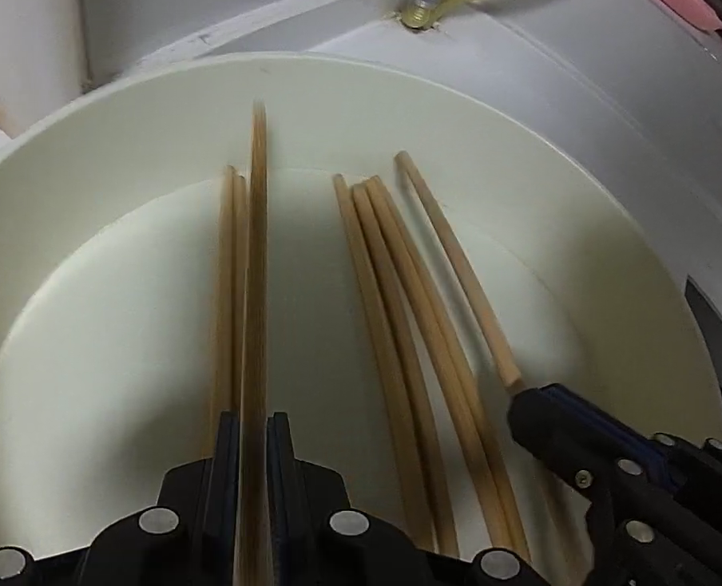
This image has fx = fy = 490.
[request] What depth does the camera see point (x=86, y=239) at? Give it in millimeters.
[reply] About 165 mm.
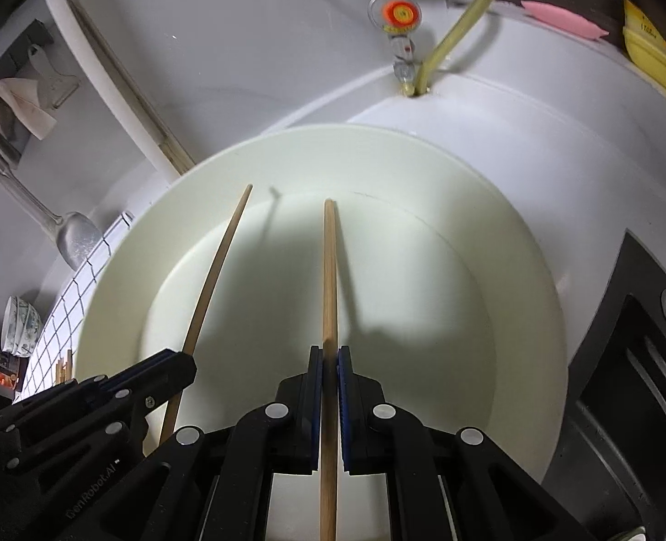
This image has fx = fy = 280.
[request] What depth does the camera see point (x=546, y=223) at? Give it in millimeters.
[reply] About 182 mm.
